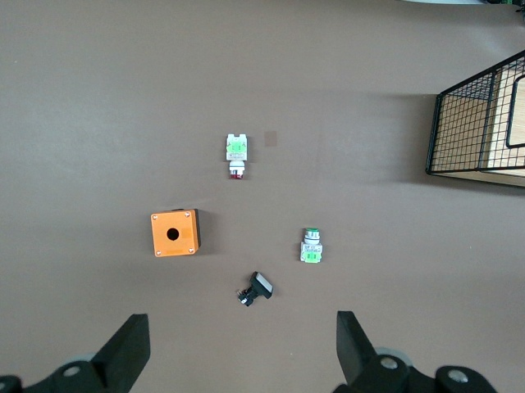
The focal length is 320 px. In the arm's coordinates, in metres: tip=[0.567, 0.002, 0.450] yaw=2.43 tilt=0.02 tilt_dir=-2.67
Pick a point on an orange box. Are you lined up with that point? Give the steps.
Orange box: pixel (175, 229)
Spot straight below the gripper: (258, 216)
Error right in the picture ≈ -0.146 m
Error up in the picture ≈ -0.015 m
Picture right, in the arm's axes = (cos(yaw), sin(yaw)) = (cos(2.43), sin(2.43)) = (-0.757, 0.653)
Picture up, in the arm's axes = (-sin(yaw), cos(yaw)) = (-0.653, -0.757)
Move = error right * picture right + error up * picture up = -0.146 * (-0.757, 0.653) + (-0.015) * (-0.653, -0.757) = (0.120, -0.084) m
Target = tip + move = (0.567, 0.002) + (0.120, -0.084) = (0.687, -0.082) m
Distance to move = sqrt(0.120^2 + (-0.084)^2) = 0.146 m
Lined up (within 0.02 m)? 0.146 >= 0.02, so no
